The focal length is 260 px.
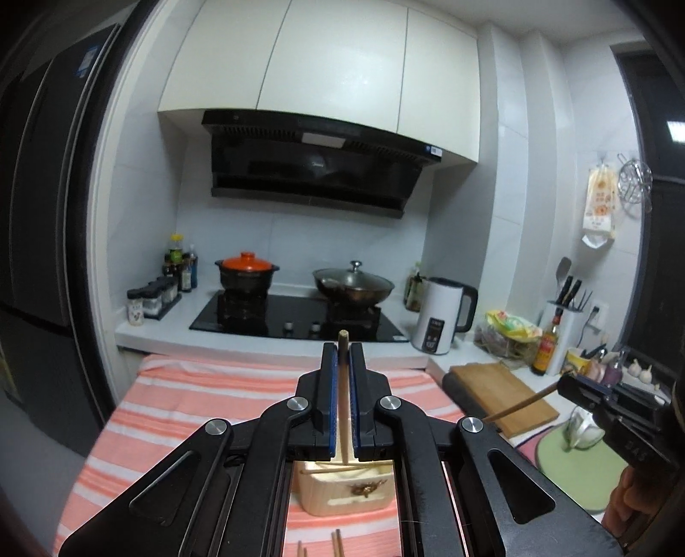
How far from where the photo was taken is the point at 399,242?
1.32 metres

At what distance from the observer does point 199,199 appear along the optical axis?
3.518 feet

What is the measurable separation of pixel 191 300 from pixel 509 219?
4.328 feet

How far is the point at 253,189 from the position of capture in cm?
102.6

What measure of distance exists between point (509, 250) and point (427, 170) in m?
0.62

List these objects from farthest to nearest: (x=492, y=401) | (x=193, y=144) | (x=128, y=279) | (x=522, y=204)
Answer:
(x=193, y=144) → (x=522, y=204) → (x=128, y=279) → (x=492, y=401)

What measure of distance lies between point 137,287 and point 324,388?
3.175 ft

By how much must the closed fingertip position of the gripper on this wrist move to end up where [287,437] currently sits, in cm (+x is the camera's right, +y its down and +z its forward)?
(-1.5, 1.0, -6.4)

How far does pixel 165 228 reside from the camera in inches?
36.97

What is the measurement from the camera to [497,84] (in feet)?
2.34

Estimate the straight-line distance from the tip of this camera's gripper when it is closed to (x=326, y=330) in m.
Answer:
0.78

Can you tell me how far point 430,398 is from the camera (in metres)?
0.66

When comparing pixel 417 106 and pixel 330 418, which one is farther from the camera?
pixel 417 106

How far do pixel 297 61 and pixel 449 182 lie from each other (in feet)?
2.83

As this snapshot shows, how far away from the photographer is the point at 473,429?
6.3cm

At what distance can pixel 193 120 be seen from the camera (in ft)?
2.49

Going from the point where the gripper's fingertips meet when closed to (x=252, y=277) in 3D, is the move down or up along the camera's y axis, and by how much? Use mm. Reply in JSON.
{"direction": "up", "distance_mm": 55}

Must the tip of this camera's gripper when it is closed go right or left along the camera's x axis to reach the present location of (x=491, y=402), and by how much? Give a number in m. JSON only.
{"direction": "right", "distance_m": 0.377}

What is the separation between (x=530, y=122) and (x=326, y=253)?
45.74 inches

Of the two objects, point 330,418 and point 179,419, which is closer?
point 330,418

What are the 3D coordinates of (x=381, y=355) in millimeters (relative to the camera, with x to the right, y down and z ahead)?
(127, 222, 786)

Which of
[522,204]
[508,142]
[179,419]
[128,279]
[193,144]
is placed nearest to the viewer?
[179,419]

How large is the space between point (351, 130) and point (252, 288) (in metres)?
0.66

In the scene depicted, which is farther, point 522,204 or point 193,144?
point 193,144

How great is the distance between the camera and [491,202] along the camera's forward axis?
0.85 metres

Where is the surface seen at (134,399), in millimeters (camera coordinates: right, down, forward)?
(-484, 272, 437)

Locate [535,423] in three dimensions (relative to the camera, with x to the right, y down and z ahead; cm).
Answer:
(46.7, 33.2, 43.4)
